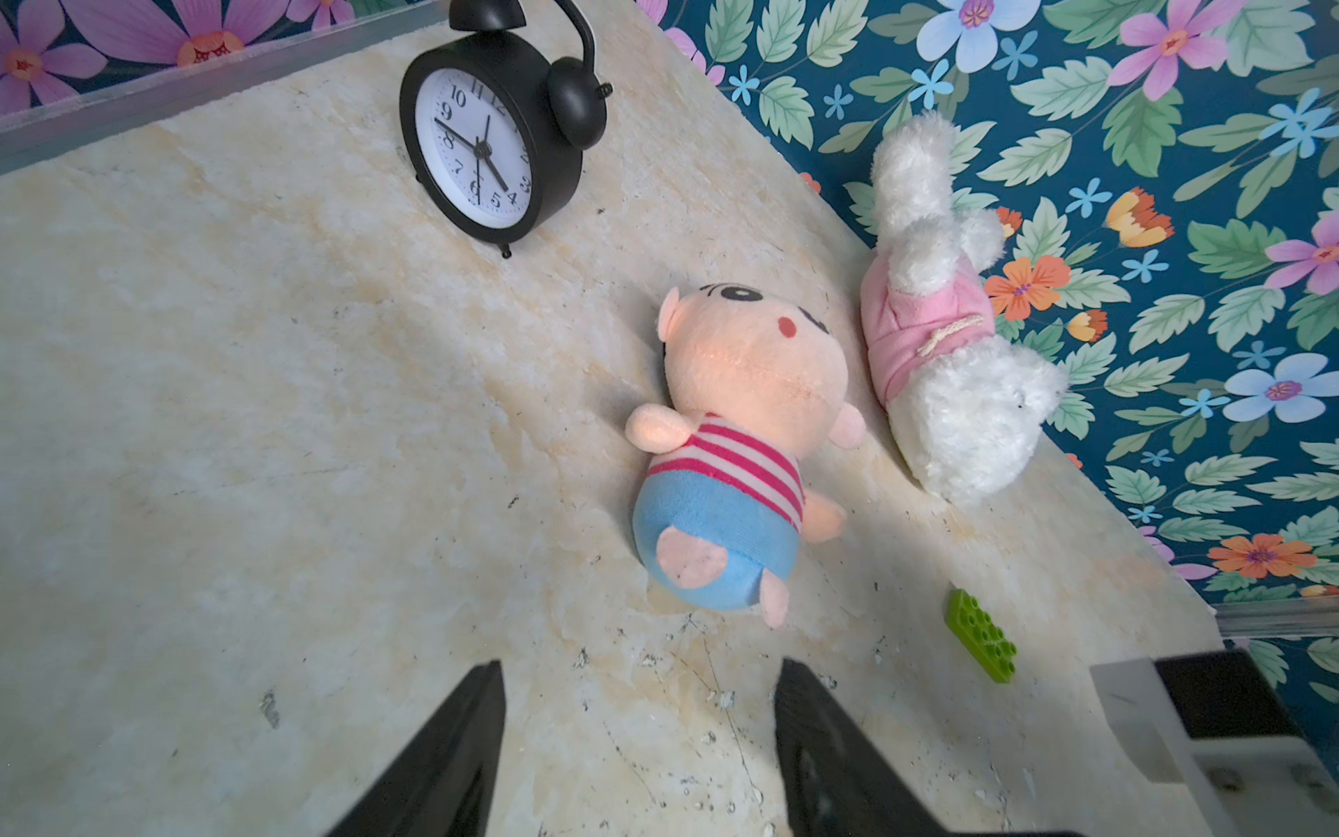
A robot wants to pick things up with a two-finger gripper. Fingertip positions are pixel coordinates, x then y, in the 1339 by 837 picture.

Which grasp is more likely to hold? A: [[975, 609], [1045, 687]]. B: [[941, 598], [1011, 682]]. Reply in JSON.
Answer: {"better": "B", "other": "slips"}

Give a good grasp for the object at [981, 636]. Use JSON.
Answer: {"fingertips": [[974, 681], [983, 602]]}

